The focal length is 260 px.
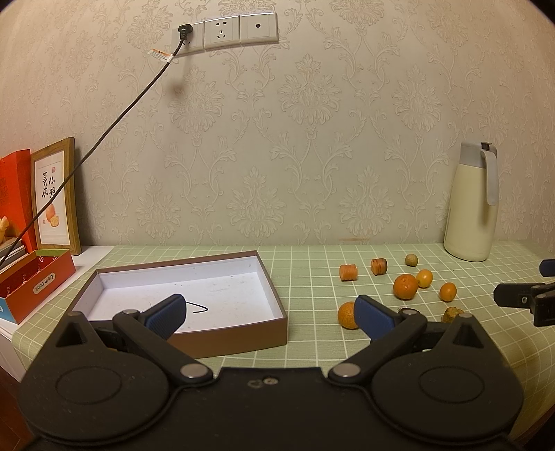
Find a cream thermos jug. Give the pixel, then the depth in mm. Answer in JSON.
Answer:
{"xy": [474, 205], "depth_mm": 437}

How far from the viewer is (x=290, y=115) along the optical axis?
539 mm

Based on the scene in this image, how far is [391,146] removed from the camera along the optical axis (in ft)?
1.774

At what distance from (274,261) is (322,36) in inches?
21.00

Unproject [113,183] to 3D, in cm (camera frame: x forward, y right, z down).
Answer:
(62.1, -45.0, -14.6)

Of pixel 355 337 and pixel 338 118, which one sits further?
pixel 338 118

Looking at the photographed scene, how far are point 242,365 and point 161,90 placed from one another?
623mm

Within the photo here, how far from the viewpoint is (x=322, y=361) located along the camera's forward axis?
28.5 cm

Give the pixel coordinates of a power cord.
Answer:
[114, 123]

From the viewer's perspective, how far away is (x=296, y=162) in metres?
0.576

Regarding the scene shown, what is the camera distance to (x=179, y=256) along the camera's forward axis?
22.54 inches

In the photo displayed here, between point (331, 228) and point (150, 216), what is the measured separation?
477mm

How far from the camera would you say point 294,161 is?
575mm

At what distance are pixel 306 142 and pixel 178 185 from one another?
33.0cm

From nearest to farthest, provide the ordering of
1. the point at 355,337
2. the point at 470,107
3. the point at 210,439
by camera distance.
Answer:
the point at 210,439, the point at 355,337, the point at 470,107

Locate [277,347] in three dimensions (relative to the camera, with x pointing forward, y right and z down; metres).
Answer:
(0.312, 0.006, 0.145)

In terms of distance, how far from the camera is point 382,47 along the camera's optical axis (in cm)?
45.4

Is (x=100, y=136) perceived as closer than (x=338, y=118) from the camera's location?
No

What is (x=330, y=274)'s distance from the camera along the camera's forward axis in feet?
1.590
